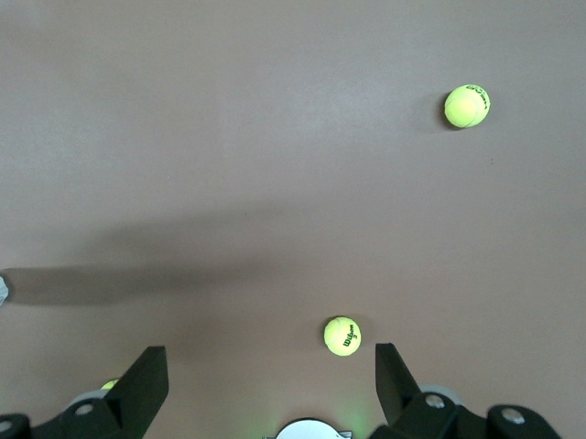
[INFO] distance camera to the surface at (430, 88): 23.4 inches.
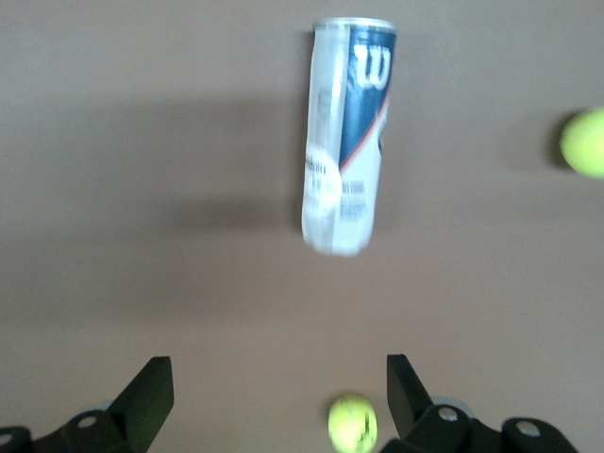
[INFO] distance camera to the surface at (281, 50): 14.1 inches.
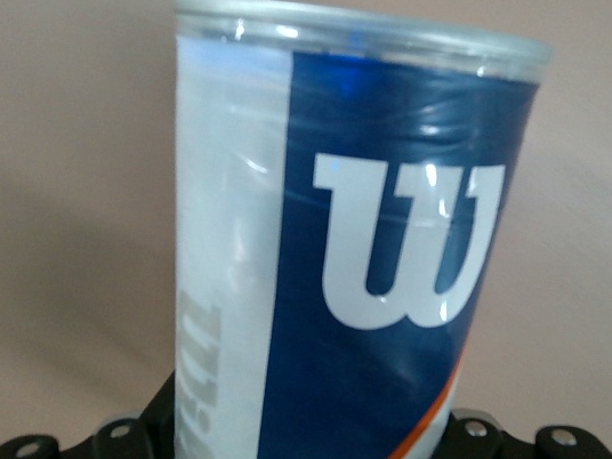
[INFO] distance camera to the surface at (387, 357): 3.6 inches.
